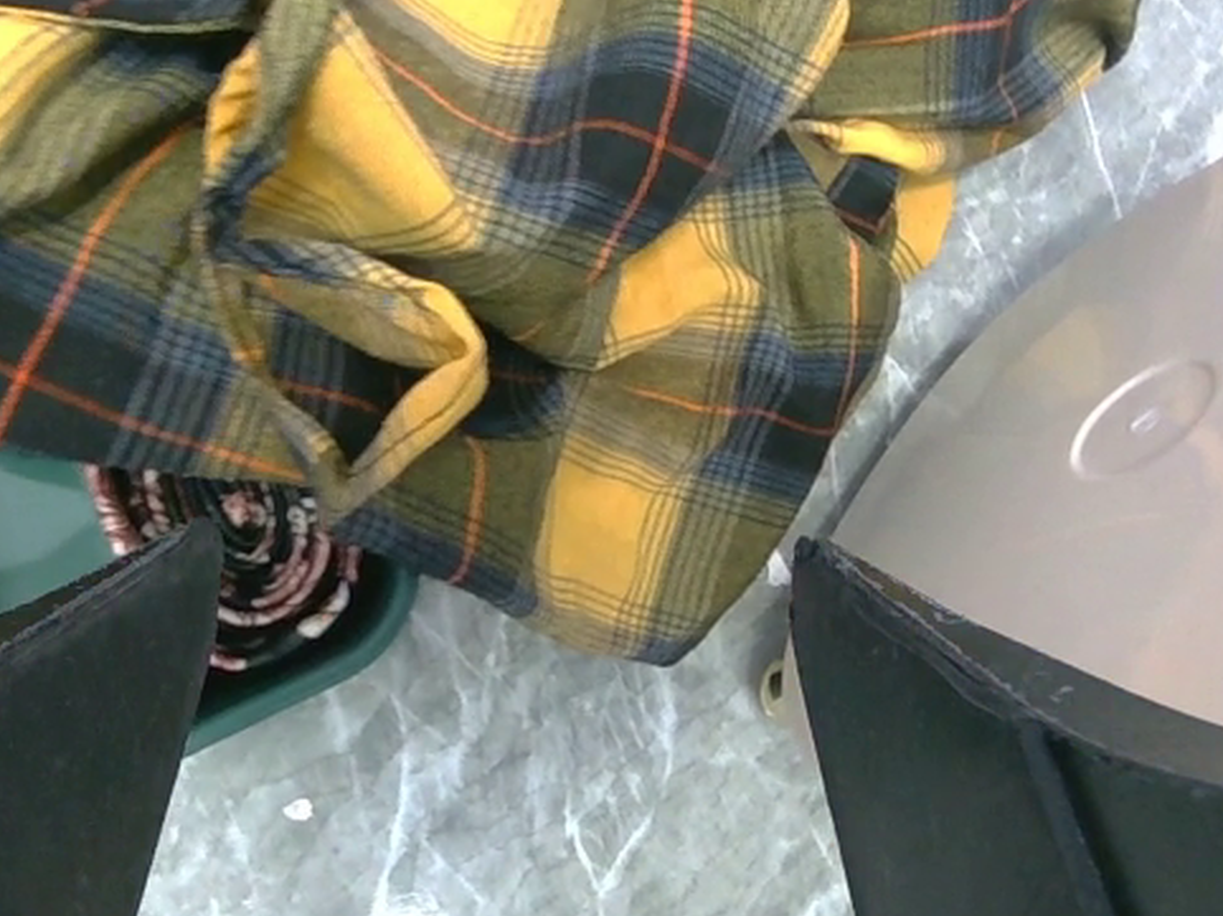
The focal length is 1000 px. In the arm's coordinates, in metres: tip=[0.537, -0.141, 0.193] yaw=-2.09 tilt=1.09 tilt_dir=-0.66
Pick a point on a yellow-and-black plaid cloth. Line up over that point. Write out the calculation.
Yellow-and-black plaid cloth: pixel (498, 128)
Spot straight below the gripper: (429, 577)
Offset right in the picture ≈ 0.010 m
Offset up in the picture ≈ 0.104 m
Picture right, in the arm's axes = (cos(yaw), sin(yaw)) = (cos(-2.09), sin(-2.09)) = (-0.496, -0.868)
Picture up, in the arm's axes = (-sin(yaw), cos(yaw)) = (0.868, -0.496)
Move = offset right · picture right + offset up · picture up = 0.010 · (-0.496, -0.868) + 0.104 · (0.868, -0.496) = (0.085, -0.060) m
Target = tip + move = (0.537, -0.141) + (0.085, -0.060) = (0.622, -0.201) m
Length of the move = √(0.085² + (-0.060)²) = 0.104 m
Lined up to begin with (within 0.02 m)? 0.104 ≥ 0.02, so no
